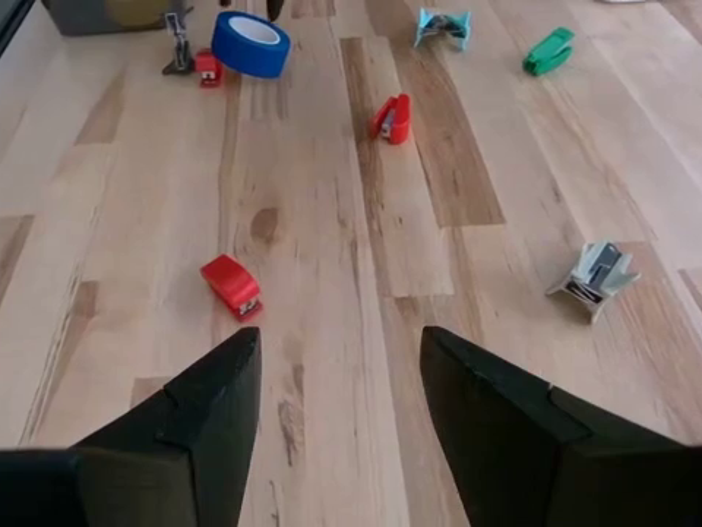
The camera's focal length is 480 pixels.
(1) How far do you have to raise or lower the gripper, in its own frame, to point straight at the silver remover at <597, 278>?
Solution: 3.9 cm down
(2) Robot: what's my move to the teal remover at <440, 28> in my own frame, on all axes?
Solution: 11.0 cm to the right; 10.3 cm up; 36.5 cm forward
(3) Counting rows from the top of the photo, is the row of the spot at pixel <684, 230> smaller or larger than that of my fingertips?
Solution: smaller
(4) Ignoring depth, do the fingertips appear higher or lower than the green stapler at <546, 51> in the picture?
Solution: lower
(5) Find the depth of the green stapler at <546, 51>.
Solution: 38.0 cm
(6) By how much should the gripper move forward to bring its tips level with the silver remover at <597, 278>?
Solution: 13.3 cm
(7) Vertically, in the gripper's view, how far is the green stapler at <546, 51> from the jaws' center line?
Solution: 8.2 cm up
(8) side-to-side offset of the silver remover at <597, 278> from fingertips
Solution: 14.3 cm to the right
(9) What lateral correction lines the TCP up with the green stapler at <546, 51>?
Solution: 18.5 cm to the right
